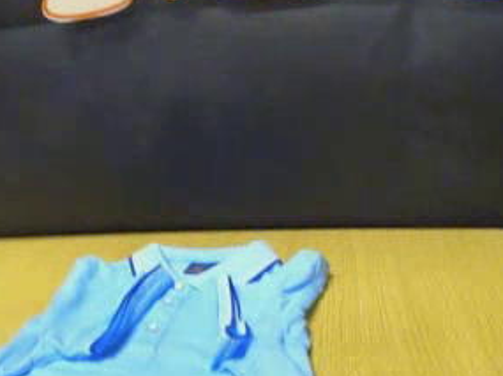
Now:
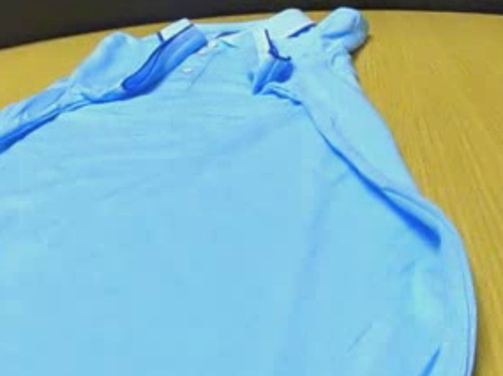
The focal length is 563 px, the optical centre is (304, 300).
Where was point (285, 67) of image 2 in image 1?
[242, 340]
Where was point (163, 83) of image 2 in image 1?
[129, 344]
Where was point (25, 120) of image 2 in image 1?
[1, 374]
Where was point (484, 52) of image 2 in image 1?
[441, 289]
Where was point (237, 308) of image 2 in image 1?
out of view
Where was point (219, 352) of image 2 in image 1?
out of view
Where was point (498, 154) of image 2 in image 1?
out of view
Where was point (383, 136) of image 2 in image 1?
out of view
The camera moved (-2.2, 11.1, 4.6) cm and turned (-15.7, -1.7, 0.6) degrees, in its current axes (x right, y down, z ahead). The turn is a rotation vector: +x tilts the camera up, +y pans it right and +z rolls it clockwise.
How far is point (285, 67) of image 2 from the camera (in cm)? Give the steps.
In image 1: (242, 340)
Lens distortion: too large to triangulate
Estimated depth ≈ 41.1 cm
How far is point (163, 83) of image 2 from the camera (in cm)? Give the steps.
In image 1: (129, 344)
Lens distortion: too large to triangulate
Estimated depth ≈ 42.4 cm
